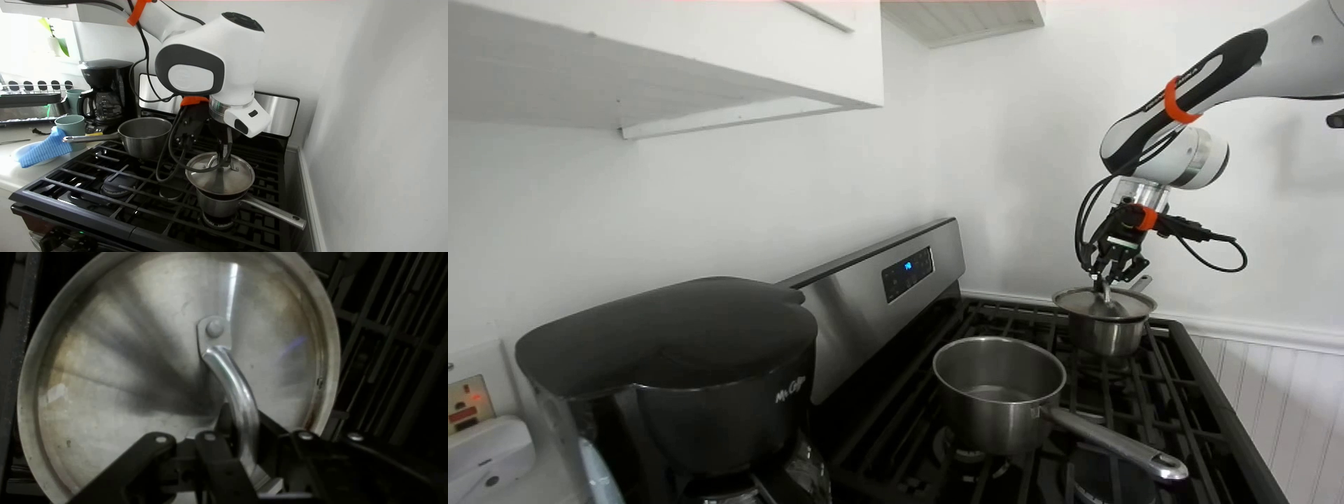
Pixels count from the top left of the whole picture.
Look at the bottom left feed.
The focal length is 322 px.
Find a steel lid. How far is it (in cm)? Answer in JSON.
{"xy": [106, 358], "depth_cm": 16.5}
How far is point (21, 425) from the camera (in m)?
0.16
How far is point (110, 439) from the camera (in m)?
0.18
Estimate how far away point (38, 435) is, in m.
0.17
